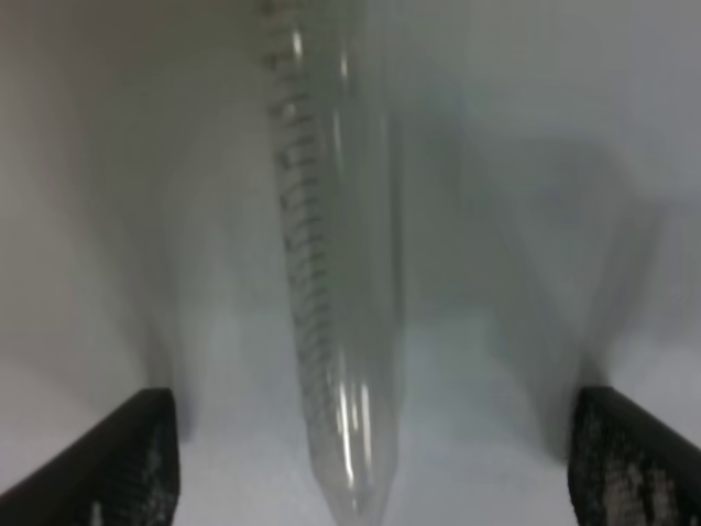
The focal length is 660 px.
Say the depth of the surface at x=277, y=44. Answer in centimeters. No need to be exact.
Approximately 10 centimeters
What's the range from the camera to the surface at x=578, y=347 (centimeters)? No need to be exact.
Approximately 12 centimeters
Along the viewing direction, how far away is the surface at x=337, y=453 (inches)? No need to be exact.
Approximately 5 inches
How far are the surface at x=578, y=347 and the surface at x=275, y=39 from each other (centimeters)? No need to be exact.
Approximately 7 centimeters
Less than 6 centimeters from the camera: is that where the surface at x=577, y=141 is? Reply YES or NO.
NO
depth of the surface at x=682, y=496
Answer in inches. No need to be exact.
Approximately 4 inches
